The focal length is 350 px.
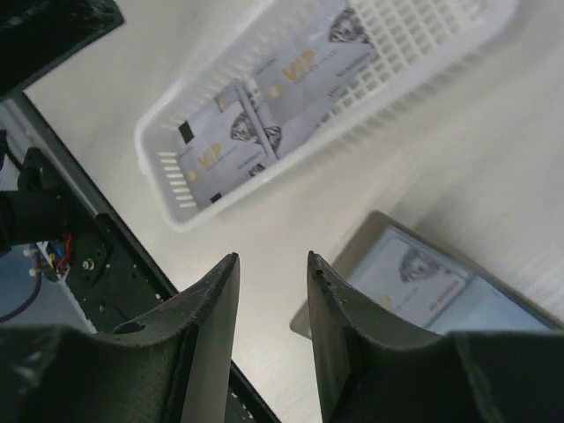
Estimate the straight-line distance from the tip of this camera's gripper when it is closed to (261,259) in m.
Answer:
0.146

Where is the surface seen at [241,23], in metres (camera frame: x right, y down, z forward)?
(-0.028, -0.129, 0.231)

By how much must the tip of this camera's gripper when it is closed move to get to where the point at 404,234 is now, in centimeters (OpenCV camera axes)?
(7.4, -0.8, 5.0)

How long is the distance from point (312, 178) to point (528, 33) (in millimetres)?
154

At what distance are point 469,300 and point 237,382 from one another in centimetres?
21.9

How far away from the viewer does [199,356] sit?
0.230ft

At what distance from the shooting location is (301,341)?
0.920ft

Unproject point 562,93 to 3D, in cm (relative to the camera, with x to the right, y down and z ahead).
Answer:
(15.2, -6.5, 18.5)

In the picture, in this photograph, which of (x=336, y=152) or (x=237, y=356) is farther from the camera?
(x=237, y=356)

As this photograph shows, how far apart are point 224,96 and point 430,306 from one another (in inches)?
8.65

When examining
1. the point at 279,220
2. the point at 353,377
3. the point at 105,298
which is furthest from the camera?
the point at 105,298

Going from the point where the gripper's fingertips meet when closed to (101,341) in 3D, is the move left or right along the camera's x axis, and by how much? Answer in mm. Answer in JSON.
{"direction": "left", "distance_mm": 17}

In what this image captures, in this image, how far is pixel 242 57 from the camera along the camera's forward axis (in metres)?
0.254

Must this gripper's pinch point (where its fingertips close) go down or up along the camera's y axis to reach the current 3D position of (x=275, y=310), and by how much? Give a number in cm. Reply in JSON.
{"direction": "down", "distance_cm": 6.1}

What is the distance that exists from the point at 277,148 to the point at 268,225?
6.3 centimetres

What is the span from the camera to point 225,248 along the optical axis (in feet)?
1.021

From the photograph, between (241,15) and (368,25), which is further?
(241,15)

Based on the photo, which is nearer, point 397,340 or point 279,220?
point 397,340

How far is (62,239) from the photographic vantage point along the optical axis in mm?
419

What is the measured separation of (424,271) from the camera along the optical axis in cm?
20.5

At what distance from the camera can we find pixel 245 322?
0.308 m

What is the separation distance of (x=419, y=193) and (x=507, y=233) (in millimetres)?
55

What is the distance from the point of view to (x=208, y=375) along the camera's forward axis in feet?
0.263

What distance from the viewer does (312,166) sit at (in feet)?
0.853

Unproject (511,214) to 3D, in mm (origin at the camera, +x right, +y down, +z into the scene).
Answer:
(135, 0, 201)

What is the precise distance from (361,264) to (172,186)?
0.577 ft

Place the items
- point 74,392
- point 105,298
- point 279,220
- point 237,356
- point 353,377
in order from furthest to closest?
point 105,298 → point 237,356 → point 279,220 → point 353,377 → point 74,392
